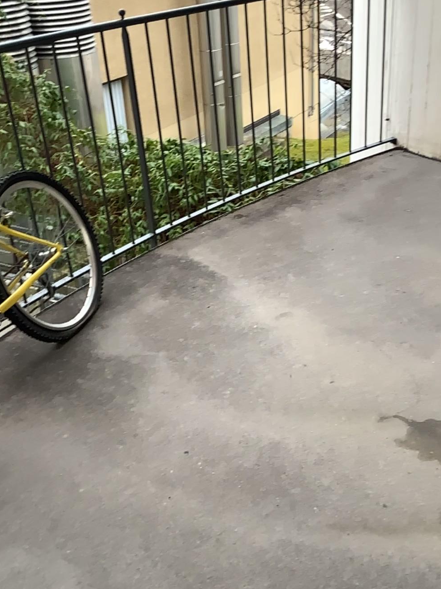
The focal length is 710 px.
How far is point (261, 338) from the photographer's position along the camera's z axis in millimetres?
2593

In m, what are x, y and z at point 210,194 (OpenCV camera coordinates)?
(-0.05, -0.51, 3.62)

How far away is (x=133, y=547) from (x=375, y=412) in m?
0.84

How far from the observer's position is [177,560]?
1739mm

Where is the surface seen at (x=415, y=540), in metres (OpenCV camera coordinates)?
(0.47, 0.59, 1.76)

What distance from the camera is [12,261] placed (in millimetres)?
2485

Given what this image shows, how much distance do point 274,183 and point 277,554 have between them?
97.9 inches

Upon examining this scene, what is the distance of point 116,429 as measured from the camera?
7.17 feet

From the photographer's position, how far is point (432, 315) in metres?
2.67

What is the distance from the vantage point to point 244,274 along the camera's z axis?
120 inches

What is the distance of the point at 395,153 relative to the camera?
14.3 ft

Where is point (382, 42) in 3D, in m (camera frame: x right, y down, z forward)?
(0.97, -1.51, 4.20)

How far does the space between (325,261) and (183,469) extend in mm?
1382

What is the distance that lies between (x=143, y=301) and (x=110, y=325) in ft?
0.66

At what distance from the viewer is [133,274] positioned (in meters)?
3.05

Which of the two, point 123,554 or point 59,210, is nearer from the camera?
point 123,554

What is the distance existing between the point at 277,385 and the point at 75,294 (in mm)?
888

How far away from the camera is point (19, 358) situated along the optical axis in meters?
2.54

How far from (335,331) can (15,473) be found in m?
1.20
